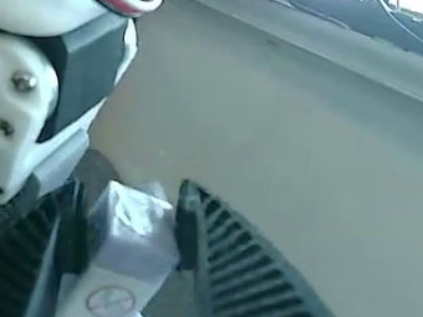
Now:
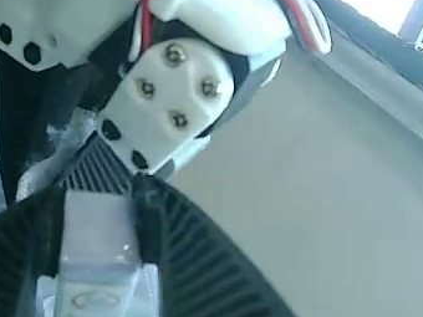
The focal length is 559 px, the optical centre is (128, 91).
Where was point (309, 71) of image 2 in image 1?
[266, 49]
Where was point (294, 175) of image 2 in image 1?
[279, 156]
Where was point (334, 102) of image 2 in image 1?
[297, 73]
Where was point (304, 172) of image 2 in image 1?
[288, 150]
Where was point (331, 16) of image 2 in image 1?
out of view
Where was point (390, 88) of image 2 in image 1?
[345, 45]
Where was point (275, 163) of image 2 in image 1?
[258, 149]
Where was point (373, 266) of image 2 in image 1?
[379, 227]
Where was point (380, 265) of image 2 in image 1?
[384, 224]
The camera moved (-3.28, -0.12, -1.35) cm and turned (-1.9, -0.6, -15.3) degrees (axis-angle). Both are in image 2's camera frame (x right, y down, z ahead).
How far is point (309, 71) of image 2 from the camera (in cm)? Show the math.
Same point in image 1: (266, 49)
Lens distortion: small
Corrected for the turn = (266, 49) rotated by (1.9, 0.6, 15.3) degrees = (281, 69)
Shift in x = 281 - 309 = -28 px
Pixels from centre = 281 - 128 = 153 px
Depth = (focal length * move right - pixels from centre * move ahead) / shift = (559 * (-3.28) - 153 * (-1.35)) / (-28) = (-1833.52 - (-206.55)) / (-28) = -1626.97 / (-28) = 58.1 cm
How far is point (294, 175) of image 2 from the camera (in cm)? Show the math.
Same point in image 1: (279, 156)
Lens distortion: small
Corrected for the turn = (279, 156) rotated by (1.9, 0.6, 15.3) degrees = (265, 176)
Shift in x = 265 - 294 = -29 px
Pixels from centre = 265 - 128 = 137 px
Depth = (focal length * move right - pixels from centre * move ahead) / shift = (559 * (-3.28) - 137 * (-1.35)) / (-29) = (-1833.52 - (-184.95)) / (-29) = -1648.57 / (-29) = 56.8 cm
